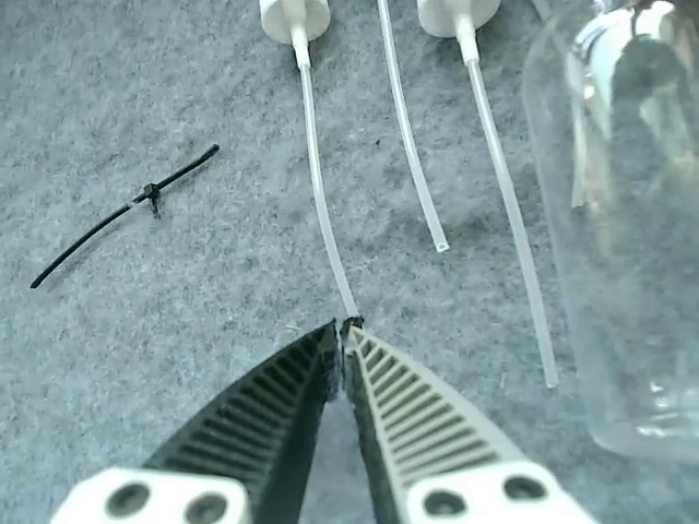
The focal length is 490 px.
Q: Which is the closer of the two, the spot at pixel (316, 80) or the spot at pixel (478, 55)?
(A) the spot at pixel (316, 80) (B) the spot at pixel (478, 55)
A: (B) the spot at pixel (478, 55)
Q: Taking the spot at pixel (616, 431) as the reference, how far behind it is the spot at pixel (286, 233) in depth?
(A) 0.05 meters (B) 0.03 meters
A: (A) 0.05 meters
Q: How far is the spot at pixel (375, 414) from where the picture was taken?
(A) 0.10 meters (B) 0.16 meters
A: (A) 0.10 meters
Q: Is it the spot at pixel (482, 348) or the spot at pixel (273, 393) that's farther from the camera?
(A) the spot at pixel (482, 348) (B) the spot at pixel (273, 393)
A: (A) the spot at pixel (482, 348)
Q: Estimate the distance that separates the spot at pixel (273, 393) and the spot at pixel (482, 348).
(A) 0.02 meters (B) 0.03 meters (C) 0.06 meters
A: (C) 0.06 meters
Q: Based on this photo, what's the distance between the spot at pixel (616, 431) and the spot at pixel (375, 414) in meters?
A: 0.06 meters.
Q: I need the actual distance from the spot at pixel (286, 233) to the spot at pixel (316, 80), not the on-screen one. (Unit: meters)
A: 0.05 meters.
